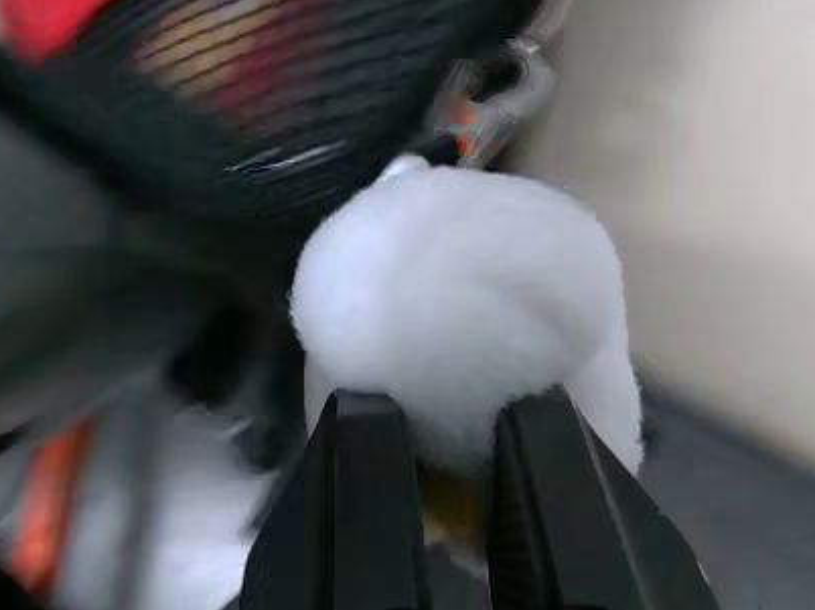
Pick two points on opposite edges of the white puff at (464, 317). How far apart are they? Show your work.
Real size: about 3.9 cm
Edge pixels: (290, 312), (626, 322)
Size in the image = sqrt((626 - 290)^2 + (322 - 312)^2) = 336 px
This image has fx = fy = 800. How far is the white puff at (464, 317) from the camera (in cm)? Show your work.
Distance = focal length * real size / size in the image = 800 * 3.9 / 336 = 9.3 cm
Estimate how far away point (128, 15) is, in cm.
16.7
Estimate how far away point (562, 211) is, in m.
0.09
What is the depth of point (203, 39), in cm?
16.0
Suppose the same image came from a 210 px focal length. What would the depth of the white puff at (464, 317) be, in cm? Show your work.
Distance = focal length * real size / size in the image = 210 * 3.9 / 336 = 2.4 cm
